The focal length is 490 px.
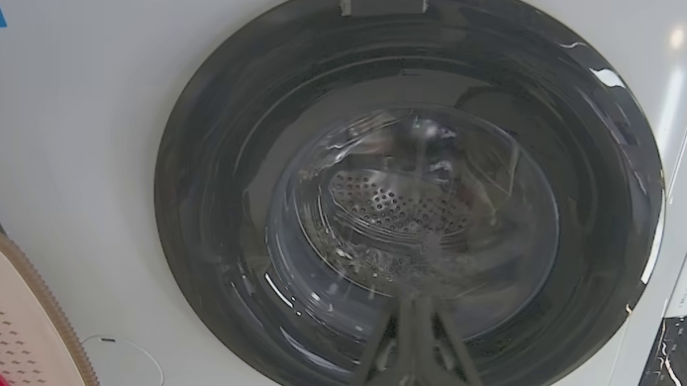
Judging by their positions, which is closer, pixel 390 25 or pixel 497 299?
pixel 390 25

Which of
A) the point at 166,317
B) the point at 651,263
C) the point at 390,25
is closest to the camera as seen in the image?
the point at 390,25

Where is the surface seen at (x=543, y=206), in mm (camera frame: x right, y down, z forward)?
(198, 11, 462)

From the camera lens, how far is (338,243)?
1.828ft

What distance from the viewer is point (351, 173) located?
0.515 m

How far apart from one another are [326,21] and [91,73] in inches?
9.09

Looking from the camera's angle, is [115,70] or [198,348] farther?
[198,348]

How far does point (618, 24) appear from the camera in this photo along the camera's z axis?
388 mm

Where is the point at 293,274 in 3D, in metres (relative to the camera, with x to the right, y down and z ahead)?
(-0.055, 0.093, 0.560)

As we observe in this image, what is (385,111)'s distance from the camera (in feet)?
1.504

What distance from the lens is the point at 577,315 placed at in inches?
18.87

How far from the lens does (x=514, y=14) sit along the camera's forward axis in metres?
0.382

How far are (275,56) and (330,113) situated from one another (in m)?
0.067

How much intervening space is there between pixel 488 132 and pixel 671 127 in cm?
16.6

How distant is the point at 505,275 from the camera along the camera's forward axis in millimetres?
518

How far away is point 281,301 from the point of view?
0.562 meters

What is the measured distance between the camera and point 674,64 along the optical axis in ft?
1.288

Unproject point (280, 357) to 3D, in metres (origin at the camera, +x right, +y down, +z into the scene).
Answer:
(-0.076, 0.199, 0.583)

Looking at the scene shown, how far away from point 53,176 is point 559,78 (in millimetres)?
501

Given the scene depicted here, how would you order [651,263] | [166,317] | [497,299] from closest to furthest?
1. [651,263]
2. [497,299]
3. [166,317]

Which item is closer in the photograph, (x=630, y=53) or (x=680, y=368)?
(x=630, y=53)

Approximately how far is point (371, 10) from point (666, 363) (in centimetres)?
53.9

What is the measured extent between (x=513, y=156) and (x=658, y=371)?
1.196ft
